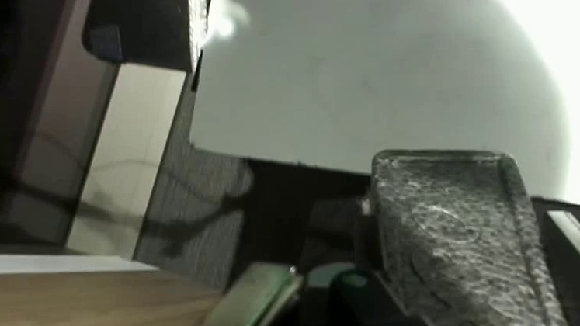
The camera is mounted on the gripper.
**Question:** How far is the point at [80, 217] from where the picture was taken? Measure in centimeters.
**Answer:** Close to 162.0 centimeters.

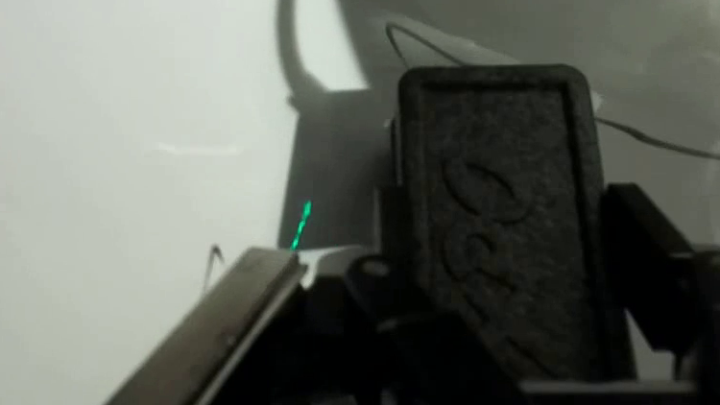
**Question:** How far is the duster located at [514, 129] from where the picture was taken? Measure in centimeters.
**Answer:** Close to 16.3 centimeters.

